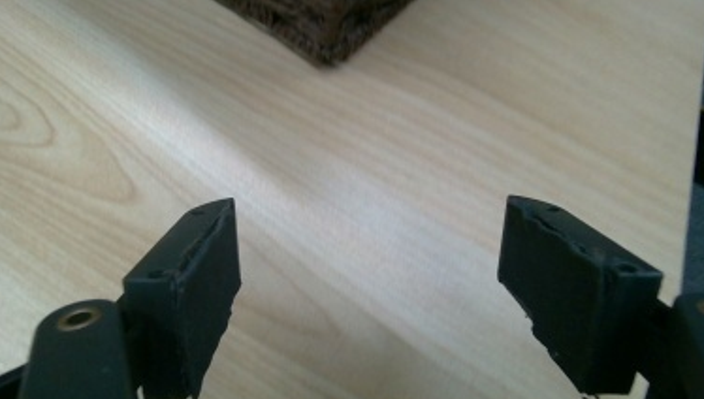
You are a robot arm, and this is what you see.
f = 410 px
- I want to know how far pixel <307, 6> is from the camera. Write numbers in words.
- Sixteen centimetres.
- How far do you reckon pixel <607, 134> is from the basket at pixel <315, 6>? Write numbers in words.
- Fifteen centimetres.
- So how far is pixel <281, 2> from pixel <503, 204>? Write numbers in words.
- Twelve centimetres.
